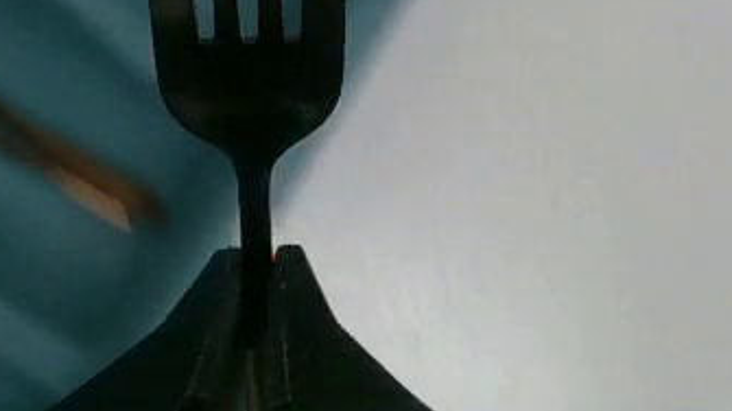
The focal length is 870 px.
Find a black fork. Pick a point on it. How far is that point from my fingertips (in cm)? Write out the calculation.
Where the fingertips would meet: at (262, 267), depth ≈ 14.9 cm
Black fork: at (252, 95), depth ≈ 12.5 cm
Forward = object depth - fingertip depth = 12.5 - 14.9 = -2.4 cm
Right of the fingertips ≈ -0.1 cm
Down from the fingertips ≈ -2.8 cm
Straight-line distance = √(forward² + right² + down²) = √((-2.4)² + (-0.1)² + (-2.8)²) = 3.7 cm
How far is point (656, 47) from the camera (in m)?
0.46
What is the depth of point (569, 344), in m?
0.42
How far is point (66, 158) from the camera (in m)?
0.38
